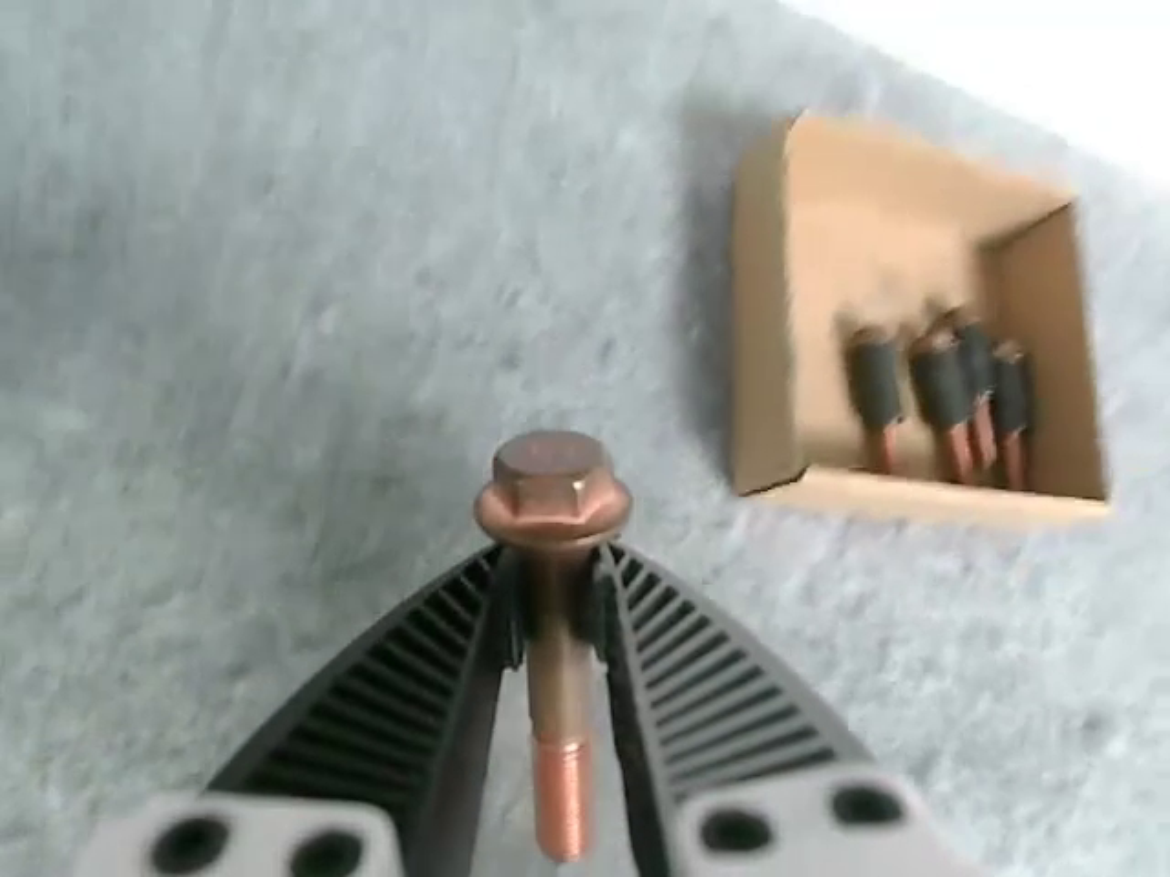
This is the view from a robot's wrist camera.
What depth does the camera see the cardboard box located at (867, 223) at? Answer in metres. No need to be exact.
Approx. 0.39 metres.

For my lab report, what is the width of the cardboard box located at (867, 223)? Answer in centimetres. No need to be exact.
Approx. 16 centimetres.

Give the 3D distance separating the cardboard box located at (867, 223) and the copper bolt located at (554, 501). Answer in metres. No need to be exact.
Approx. 0.33 metres.

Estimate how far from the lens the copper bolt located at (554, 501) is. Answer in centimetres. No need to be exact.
Approx. 12 centimetres.

